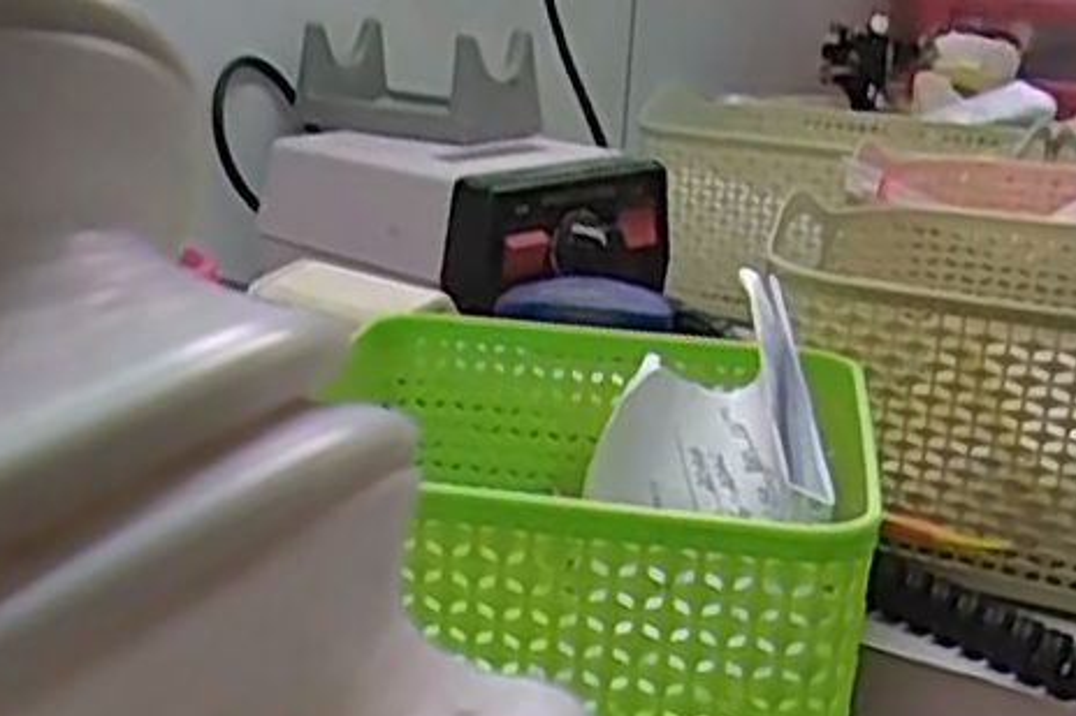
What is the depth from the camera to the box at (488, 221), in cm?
60.6
